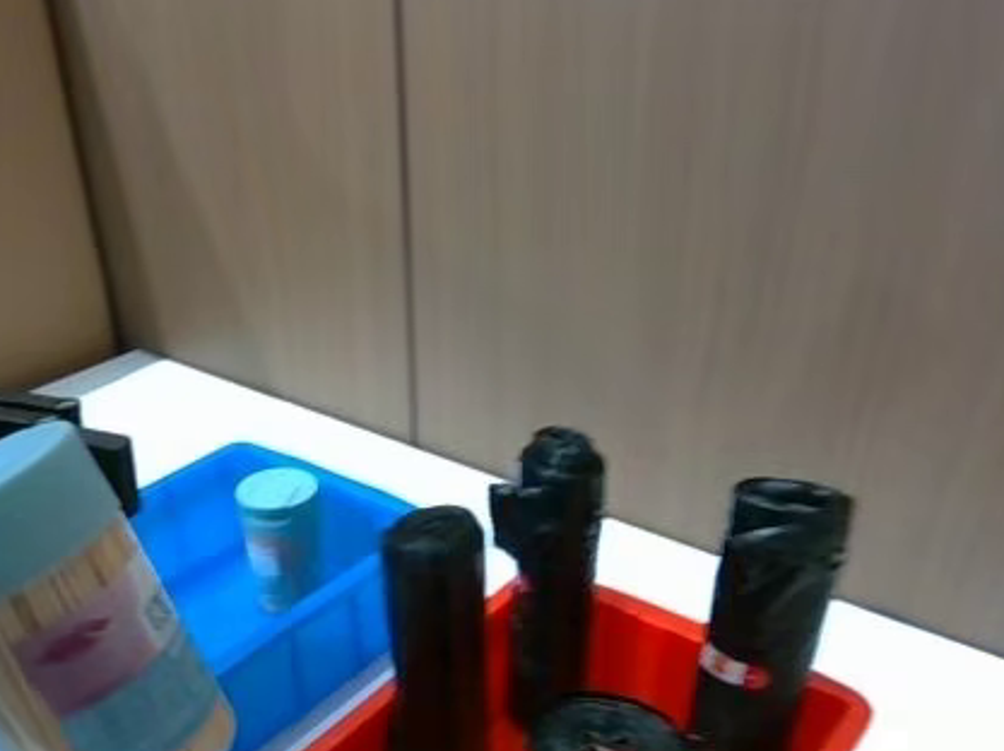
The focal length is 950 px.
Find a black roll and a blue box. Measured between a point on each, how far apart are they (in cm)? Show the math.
Black roll: at (434, 566), depth ≈ 35.5 cm
Blue box: at (280, 663), depth ≈ 48.7 cm
Gap in the image plane ≈ 8.9 cm
Depth gap = 48.7 − 35.5 = 13.2 cm
Straight-line distance = √(gap in the image plane² + depth gap²) = √(8.9² + 13.2²) = 15.9 cm
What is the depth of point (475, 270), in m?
0.662
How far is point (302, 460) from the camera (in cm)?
60.9
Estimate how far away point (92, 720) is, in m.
0.193
